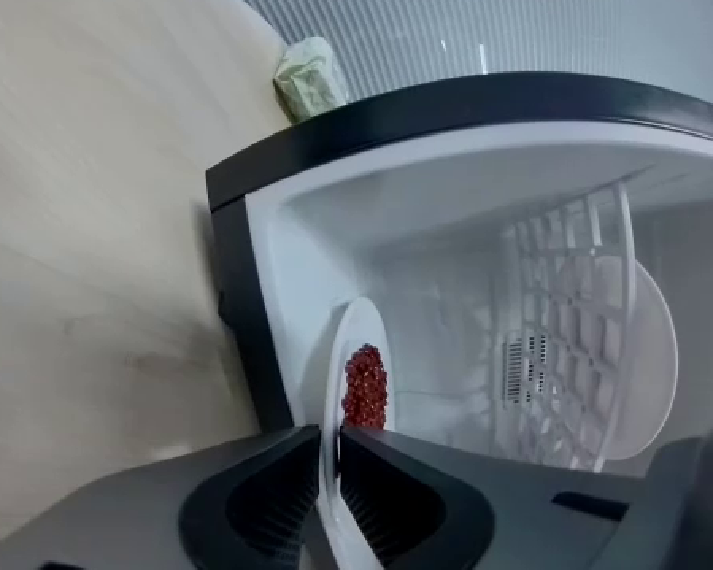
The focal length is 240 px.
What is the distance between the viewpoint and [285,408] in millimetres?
101

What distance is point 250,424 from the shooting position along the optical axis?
0.410 ft

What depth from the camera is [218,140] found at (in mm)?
143

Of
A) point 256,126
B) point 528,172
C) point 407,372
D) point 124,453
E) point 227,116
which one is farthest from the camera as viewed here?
point 407,372

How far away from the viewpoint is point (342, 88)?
0.288 m

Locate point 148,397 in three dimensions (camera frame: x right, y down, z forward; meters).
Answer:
(-0.087, 0.046, 0.073)

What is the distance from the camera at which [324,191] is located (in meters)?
0.088

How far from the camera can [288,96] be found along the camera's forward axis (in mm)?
241

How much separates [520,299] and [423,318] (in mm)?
116

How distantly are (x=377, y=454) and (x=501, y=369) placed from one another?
0.261m

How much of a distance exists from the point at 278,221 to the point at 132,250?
0.068m

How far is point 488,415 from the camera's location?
271 mm

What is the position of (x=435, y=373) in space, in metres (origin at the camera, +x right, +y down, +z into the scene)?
(0.101, 0.110, 0.283)

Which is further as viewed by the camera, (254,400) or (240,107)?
(240,107)

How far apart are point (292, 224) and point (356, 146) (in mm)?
43

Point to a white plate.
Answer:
(348, 338)

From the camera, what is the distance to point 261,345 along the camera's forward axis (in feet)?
0.311

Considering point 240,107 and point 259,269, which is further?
point 240,107
